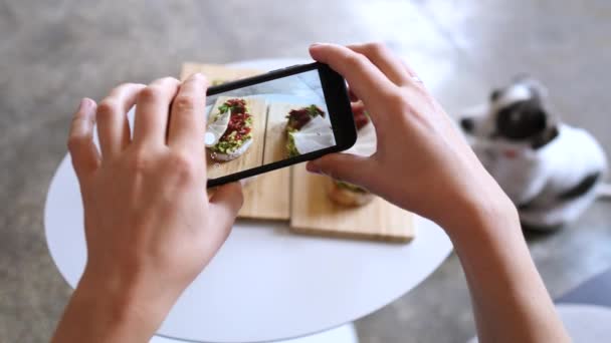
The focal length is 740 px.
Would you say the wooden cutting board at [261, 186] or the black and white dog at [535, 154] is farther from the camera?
Farther: the black and white dog
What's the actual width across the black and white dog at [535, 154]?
Roughly 18.4 cm.
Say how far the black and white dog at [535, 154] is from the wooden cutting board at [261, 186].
Somewhere around 56.6 cm.
